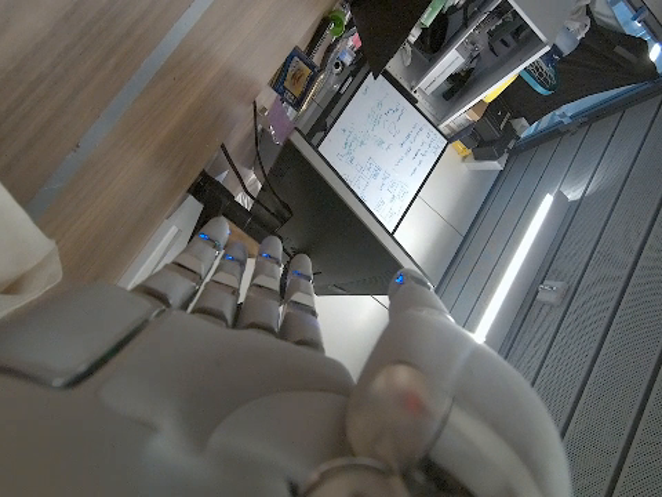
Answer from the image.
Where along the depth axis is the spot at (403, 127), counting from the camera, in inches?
93.2
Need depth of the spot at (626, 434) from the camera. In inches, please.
44.5
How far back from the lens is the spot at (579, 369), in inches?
54.0
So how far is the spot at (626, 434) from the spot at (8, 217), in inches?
66.4
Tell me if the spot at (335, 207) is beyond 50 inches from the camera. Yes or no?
no
